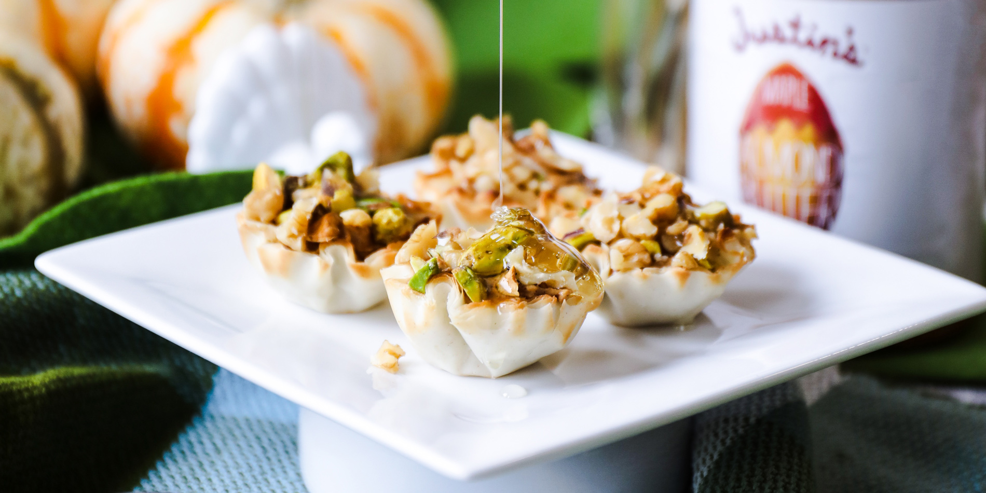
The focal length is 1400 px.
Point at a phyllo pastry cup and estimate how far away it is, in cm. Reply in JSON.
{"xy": [489, 295], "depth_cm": 28.7}
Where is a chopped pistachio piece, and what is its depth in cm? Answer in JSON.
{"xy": [495, 248], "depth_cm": 28.8}
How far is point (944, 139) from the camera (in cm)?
36.3
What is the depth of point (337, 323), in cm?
32.0
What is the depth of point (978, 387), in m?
0.359
